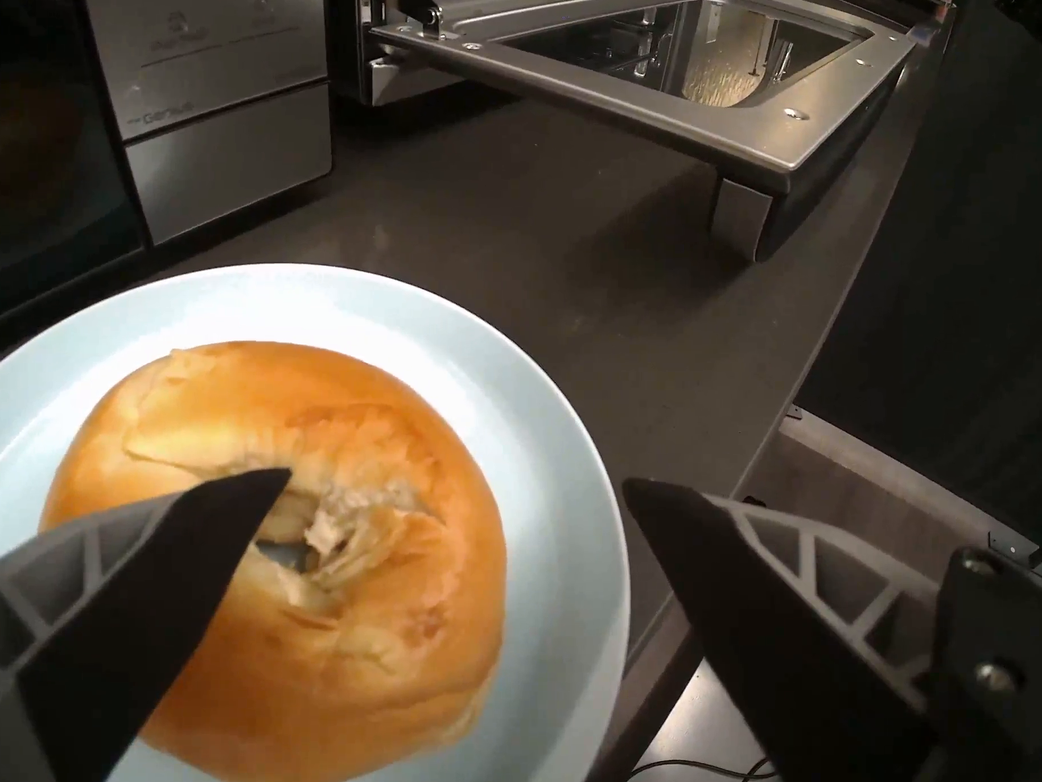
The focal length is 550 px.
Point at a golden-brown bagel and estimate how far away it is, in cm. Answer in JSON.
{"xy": [361, 433], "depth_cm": 10.8}
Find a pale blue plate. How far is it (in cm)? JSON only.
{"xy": [556, 451], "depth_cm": 15.4}
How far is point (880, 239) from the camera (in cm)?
96.8
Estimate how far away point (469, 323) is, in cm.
17.7
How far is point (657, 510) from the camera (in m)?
0.096
